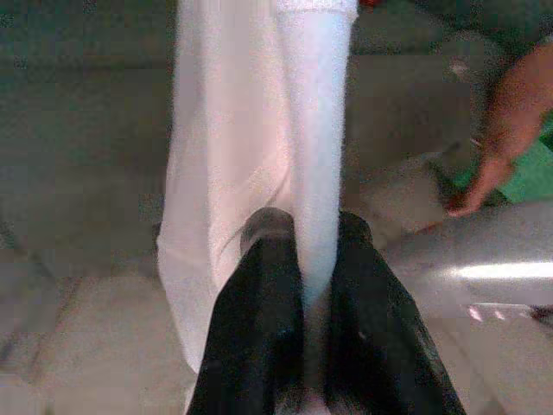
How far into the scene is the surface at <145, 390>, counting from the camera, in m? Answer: 0.647 meters or so.
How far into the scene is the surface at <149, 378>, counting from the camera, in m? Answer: 0.659 meters or so.
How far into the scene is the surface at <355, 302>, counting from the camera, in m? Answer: 0.059 meters or so.
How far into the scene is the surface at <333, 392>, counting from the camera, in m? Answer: 0.066 meters or so.
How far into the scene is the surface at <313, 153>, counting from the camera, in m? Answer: 0.062 meters or so.
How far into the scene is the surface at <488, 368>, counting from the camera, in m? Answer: 0.868 meters or so.
